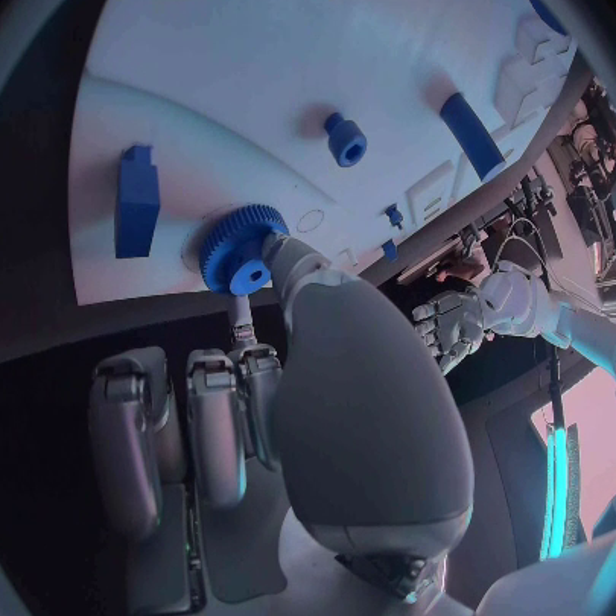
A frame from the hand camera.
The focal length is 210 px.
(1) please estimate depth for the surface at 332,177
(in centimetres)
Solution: 9.7 cm
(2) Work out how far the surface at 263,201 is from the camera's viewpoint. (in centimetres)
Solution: 10.8 cm
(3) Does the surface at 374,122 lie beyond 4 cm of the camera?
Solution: yes
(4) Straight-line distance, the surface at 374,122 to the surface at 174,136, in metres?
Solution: 0.081 m
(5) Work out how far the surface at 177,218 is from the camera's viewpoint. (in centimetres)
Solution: 8.3 cm
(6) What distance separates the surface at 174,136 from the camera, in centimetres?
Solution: 5.2 cm
